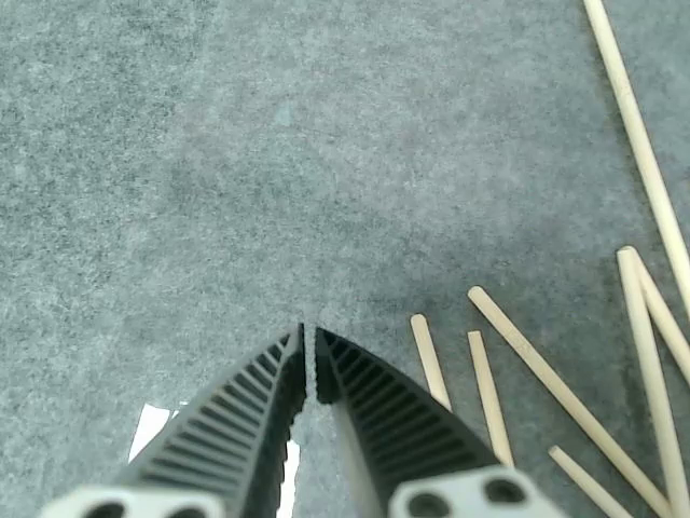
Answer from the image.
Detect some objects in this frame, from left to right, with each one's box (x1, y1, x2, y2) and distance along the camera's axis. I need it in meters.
1. wooden stick: [411, 314, 452, 411]; 0.180 m
2. wooden stick: [468, 286, 672, 518]; 0.178 m
3. wooden stick: [468, 331, 514, 467]; 0.177 m
4. wooden stick: [549, 446, 632, 518]; 0.171 m
5. wooden stick: [584, 0, 690, 318]; 0.183 m
6. wooden stick: [617, 247, 690, 518]; 0.175 m
7. wooden stick: [633, 249, 690, 385]; 0.174 m

